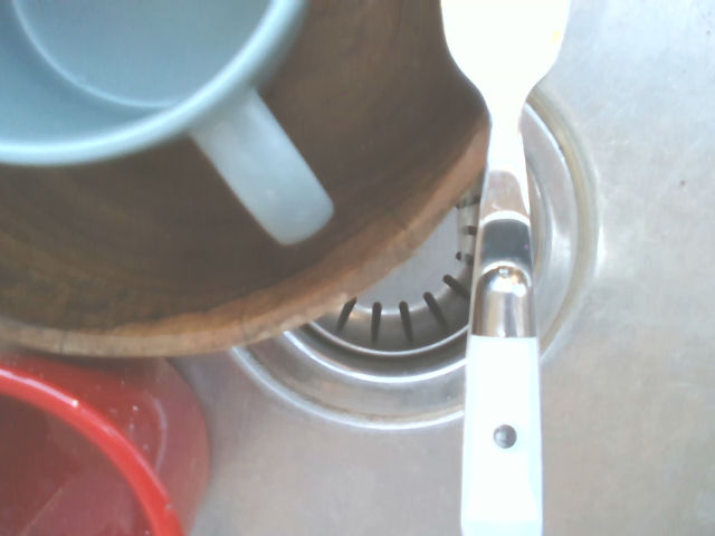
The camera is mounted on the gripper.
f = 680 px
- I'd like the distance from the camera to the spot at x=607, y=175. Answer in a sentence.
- The estimated depth of the spot at x=607, y=175 from the camera is 165 mm.
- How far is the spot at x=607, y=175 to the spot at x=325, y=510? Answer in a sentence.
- The spot at x=607, y=175 and the spot at x=325, y=510 are 113 mm apart.
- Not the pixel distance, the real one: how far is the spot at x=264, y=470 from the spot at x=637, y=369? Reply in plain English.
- Straight-line distance, the spot at x=264, y=470 to the spot at x=637, y=369: 101 mm.
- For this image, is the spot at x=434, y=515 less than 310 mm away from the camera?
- yes
